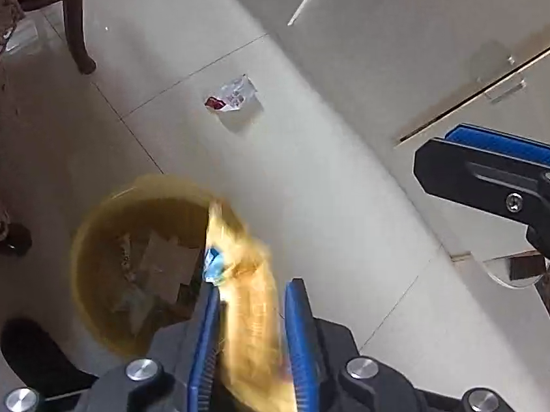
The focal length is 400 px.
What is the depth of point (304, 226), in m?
0.945
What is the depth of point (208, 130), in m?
0.931
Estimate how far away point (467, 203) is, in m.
0.106
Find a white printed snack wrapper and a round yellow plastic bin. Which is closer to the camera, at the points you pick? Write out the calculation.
White printed snack wrapper: at (238, 90), depth ≈ 95.5 cm
Round yellow plastic bin: at (166, 204), depth ≈ 66.3 cm
Comparison: 66.3 < 95.5
Closer to the camera: round yellow plastic bin
